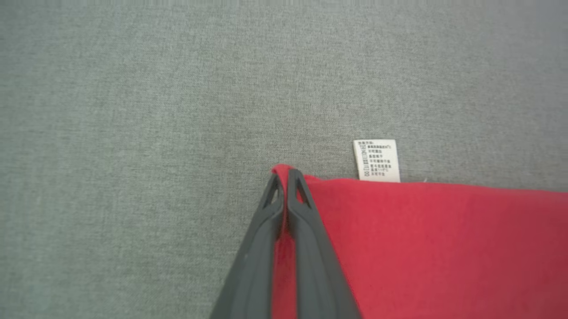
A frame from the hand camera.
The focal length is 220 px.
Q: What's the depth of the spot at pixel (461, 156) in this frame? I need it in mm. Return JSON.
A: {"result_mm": 124}
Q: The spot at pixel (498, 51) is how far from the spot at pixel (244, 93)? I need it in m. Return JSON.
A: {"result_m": 0.186}
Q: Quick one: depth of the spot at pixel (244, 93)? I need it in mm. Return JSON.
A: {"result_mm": 124}
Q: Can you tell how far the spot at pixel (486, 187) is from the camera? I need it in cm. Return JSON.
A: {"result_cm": 11.9}
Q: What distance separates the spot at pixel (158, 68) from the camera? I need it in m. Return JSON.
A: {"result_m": 0.125}
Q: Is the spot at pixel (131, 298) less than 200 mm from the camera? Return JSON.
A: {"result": true}
